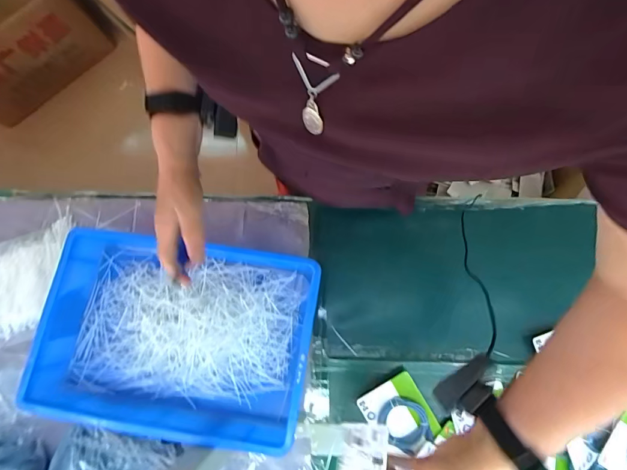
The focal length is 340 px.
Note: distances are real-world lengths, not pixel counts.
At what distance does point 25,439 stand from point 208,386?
10.83 inches

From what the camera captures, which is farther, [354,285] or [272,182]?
[272,182]

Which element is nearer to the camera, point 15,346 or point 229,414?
point 229,414

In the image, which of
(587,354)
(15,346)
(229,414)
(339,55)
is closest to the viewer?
(339,55)

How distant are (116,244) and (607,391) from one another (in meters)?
0.720

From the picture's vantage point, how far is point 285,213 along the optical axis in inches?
25.43

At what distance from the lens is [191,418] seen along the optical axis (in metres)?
0.550

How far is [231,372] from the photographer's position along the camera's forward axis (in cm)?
57.1

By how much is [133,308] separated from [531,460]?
1.982 feet

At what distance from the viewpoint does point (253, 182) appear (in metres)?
1.488

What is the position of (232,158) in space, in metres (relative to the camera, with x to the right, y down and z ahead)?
(-0.334, -0.322, 1.428)

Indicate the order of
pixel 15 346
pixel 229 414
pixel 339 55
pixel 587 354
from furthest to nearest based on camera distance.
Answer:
pixel 15 346, pixel 229 414, pixel 587 354, pixel 339 55

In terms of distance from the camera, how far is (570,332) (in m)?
0.291

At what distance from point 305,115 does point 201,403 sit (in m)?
0.520

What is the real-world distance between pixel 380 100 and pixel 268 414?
0.531 metres

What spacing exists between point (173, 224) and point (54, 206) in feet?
1.420

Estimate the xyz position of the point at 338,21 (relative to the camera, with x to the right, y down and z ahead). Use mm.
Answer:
(14, -115, 180)

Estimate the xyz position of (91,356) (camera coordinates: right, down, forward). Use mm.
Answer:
(-383, 211, 610)

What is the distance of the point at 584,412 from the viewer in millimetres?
262

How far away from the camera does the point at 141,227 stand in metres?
0.661

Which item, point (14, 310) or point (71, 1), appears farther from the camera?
point (71, 1)

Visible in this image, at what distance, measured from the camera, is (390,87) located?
20.0 cm

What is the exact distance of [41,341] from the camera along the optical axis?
553 millimetres
